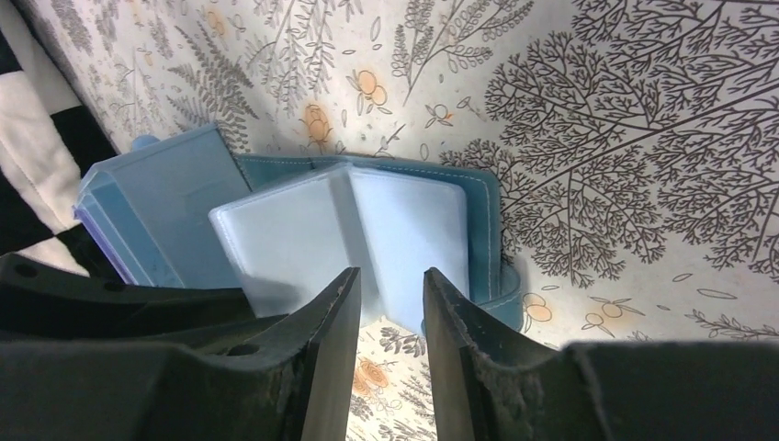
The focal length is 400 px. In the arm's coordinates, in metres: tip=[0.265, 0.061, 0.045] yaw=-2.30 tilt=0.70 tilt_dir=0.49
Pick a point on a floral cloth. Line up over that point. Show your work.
Floral cloth: pixel (604, 98)
Where the gripper would land: (443, 228)
Error right in the picture ~ 0.046 m
Error up in the picture ~ 0.064 m
Picture right, in the arm's axes = (cos(yaw), sin(yaw)) = (cos(-2.30), sin(-2.30)) = (-0.666, -0.746)
Picture up, in the arm's axes = (-sin(yaw), cos(yaw)) = (0.746, -0.666)
Move = error right * picture right + error up * picture up = 0.046 * (-0.666, -0.746) + 0.064 * (0.746, -0.666) = (0.017, -0.077) m
New position = tip + move = (0.265, 0.061) + (0.017, -0.077) = (0.282, -0.016) m
Length of the move = sqrt(0.017**2 + (-0.077)**2) = 0.079 m
Lined up before the move (within 0.02 m)? 0.079 >= 0.02, so no
